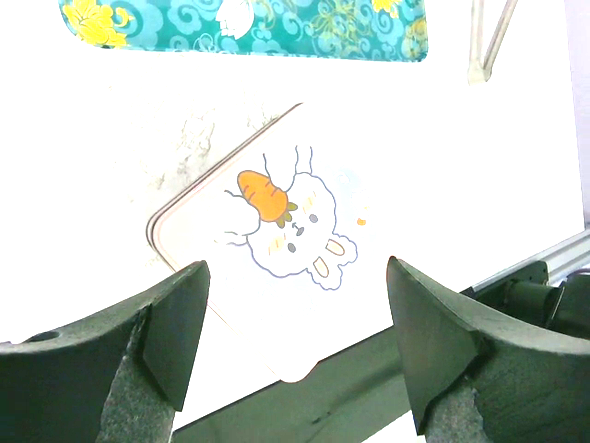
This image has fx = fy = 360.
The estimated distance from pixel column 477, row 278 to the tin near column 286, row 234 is 346 mm.
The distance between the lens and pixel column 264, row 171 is 287 mm.
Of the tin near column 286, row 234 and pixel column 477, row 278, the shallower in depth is the tin near column 286, row 234.
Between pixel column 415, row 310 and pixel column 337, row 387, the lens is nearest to pixel column 415, row 310.
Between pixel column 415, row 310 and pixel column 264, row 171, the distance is 198 mm.
